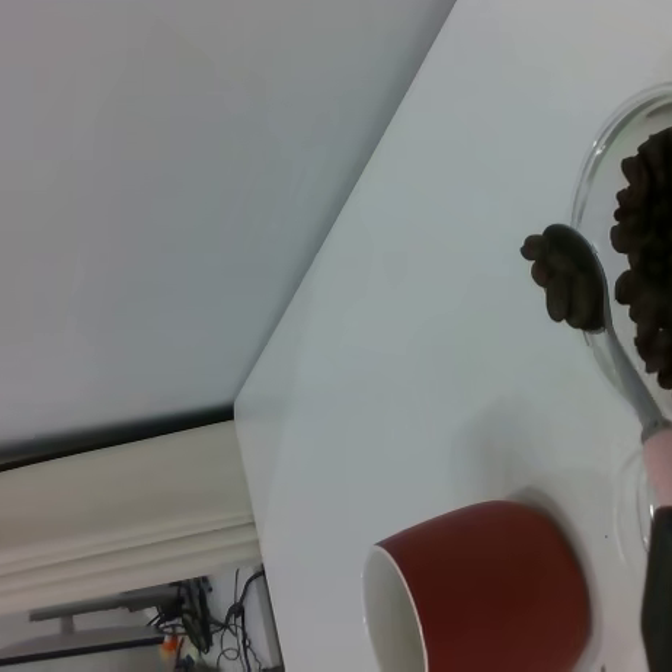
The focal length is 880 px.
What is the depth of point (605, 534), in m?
0.400
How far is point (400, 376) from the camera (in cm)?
58.4
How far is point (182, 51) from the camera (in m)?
0.463
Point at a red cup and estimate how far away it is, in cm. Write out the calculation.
Pixel: (479, 588)
Opposite edges: (364, 586), (585, 586)
Apparent size = 585 - 364 = 221 px
Physical size: about 10.7 cm
Depth = focal length * physical size / apparent size = 880 * 10.7 / 221 = 42.6 cm
